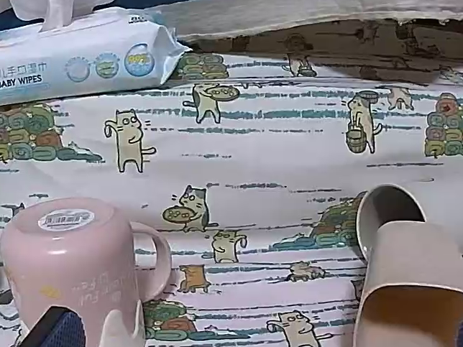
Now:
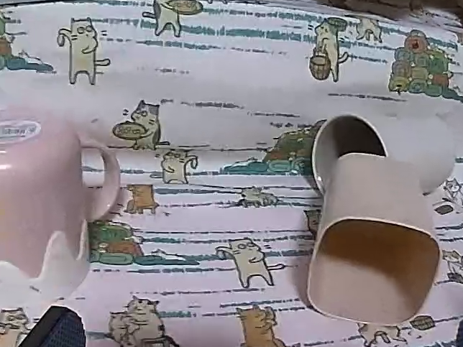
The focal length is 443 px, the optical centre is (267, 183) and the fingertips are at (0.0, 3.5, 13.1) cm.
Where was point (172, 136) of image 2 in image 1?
[220, 217]
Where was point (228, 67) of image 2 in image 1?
[268, 148]
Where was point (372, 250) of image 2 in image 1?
[413, 312]
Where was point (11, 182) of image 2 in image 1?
[67, 265]
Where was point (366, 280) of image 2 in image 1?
[408, 341]
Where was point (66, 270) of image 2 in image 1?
[122, 346]
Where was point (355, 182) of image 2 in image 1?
[393, 249]
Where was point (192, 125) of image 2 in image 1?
[238, 206]
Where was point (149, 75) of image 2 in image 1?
[194, 161]
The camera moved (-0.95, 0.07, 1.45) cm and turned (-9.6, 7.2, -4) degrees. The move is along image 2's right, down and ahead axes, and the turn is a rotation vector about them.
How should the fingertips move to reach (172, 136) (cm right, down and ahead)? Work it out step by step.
Match in image 1: (220, 217)
Lens distortion: too large to triangulate
Estimated depth ≈ 35.0 cm
Right of the camera ≈ -7.7 cm
Down from the camera ≈ -3.8 cm
Offset = (right, down, depth) - fingertips = (-7.7, -3.8, 35.0) - (0.0, 3.5, 13.1) = (-7.7, -7.3, 21.9) cm
If I closed now, would that point be between the fingertips? no
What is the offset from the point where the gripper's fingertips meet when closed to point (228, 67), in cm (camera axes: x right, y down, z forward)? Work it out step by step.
Match in image 1: (268, 148)
Lens distortion: too large to triangulate
Estimated depth ≈ 33.5 cm
Right of the camera ≈ -3.0 cm
Down from the camera ≈ -9.1 cm
Offset = (right, down, depth) - fingertips = (-3.0, -9.1, 33.5) - (0.0, 3.5, 13.1) = (-3.0, -12.6, 20.4) cm
If I closed now, would that point be between the fingertips? no
